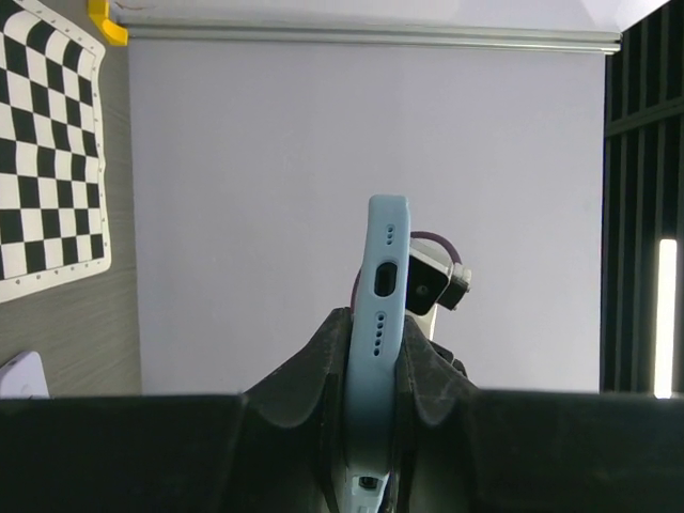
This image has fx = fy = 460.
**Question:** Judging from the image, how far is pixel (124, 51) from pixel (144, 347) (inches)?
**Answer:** 21 inches

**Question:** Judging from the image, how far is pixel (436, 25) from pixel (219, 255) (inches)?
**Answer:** 23 inches

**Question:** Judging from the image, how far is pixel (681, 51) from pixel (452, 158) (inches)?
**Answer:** 79 inches

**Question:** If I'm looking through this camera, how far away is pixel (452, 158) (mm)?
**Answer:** 900 millimetres

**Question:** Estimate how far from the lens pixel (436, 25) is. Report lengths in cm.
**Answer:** 85 centimetres

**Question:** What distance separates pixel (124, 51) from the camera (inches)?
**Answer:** 33 inches

